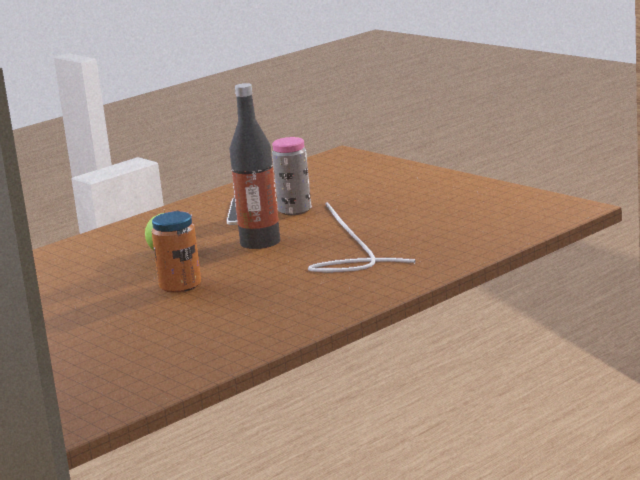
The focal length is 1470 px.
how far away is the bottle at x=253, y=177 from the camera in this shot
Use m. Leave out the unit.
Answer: 2.66
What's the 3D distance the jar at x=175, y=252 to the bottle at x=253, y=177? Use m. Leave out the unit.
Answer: 0.24
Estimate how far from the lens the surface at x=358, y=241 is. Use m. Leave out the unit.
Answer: 2.68
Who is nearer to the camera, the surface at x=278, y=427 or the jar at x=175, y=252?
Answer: jar at x=175, y=252
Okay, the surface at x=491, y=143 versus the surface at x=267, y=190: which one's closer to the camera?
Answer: surface at x=267, y=190
